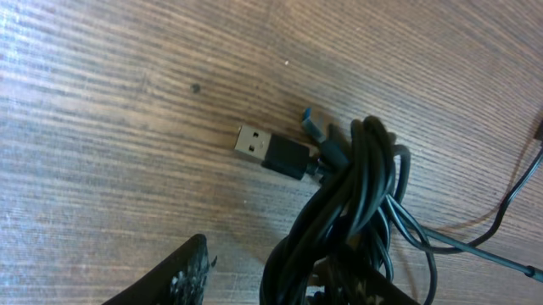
**Question:** Say whether the spot at 400,54 is located less than 8 inches from the camera that shot this. (Y/N)
**Answer:** Y.

**Question:** the depth at the spot at 70,114, in inches? Digits only.
**Answer:** 3.5

**Question:** How far is it from the spot at 268,199 over to the spot at 375,280, in inches? Digits only.
**Answer:** 2.6

**Question:** The spot at 349,119 vs the spot at 375,280, which is nearer the lens?
**Answer:** spot at 375,280

**Question:** Measure the straight-line distance from the spot at 400,54 to the spot at 349,119. Use inches. Digits only.
**Answer:** 1.6

**Question:** Give me the direct distance from the spot at 214,165 to the spot at 70,114. Use inches. Digits only.
**Answer:** 2.0

**Question:** How far is the spot at 309,132 from where the picture was taken, in inches? Digits only.
**Answer:** 4.8

